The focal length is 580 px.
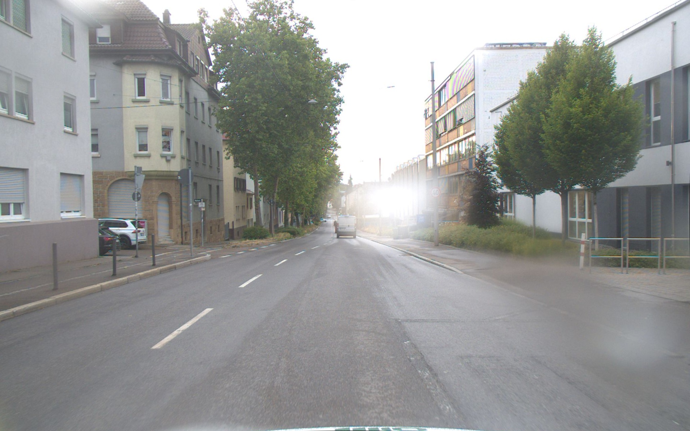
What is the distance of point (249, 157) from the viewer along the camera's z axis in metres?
37.6

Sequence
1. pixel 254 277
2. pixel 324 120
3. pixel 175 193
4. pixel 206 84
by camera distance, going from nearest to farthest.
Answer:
pixel 254 277 < pixel 175 193 < pixel 324 120 < pixel 206 84

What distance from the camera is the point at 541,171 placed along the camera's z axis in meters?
22.4

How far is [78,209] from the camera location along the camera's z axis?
929 inches

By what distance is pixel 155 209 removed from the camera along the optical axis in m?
36.7

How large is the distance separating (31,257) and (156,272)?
5951 millimetres

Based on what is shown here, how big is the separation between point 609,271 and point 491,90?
38.4 meters

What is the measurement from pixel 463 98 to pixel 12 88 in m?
44.4

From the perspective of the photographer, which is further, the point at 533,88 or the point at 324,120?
the point at 324,120

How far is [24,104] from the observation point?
779 inches

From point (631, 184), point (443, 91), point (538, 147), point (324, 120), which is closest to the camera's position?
point (538, 147)

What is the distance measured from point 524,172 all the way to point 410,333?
16.6m

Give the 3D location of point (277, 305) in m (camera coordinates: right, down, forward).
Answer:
(-1.26, 1.53, 9.97)

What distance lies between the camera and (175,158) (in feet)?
122

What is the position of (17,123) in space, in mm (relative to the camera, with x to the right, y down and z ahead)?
(-10850, -2746, 18868)

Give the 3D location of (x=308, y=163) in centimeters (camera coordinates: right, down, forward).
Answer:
(-478, -522, 6546)

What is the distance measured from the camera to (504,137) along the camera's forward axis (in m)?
26.1

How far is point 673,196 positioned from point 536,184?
4994 millimetres

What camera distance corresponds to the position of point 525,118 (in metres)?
22.0

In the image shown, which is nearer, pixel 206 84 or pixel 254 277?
pixel 254 277

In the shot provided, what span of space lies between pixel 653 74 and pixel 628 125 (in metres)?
6.07

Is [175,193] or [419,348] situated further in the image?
[175,193]

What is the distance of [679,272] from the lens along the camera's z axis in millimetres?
15298
